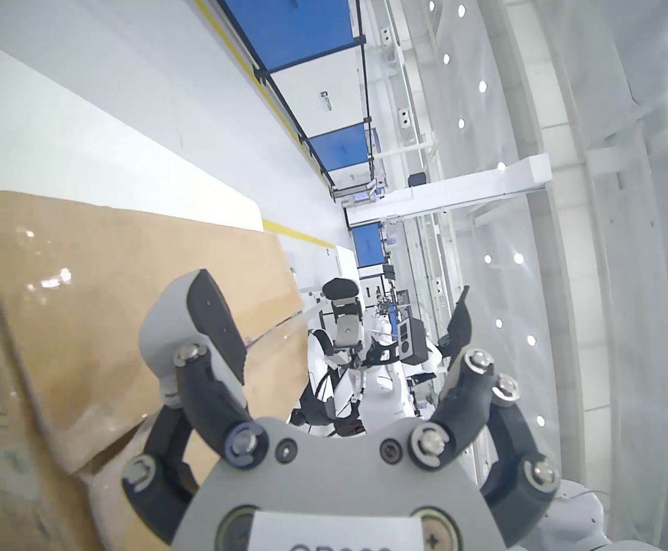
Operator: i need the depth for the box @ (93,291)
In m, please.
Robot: 0.115 m
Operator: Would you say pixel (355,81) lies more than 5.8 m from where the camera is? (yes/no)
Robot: No
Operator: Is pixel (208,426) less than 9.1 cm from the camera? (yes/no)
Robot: Yes
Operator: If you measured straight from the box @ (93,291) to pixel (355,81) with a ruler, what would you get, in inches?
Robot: 144.0 in
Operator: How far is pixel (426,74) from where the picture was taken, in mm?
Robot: 6009 mm
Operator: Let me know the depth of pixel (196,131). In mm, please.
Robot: 1462 mm
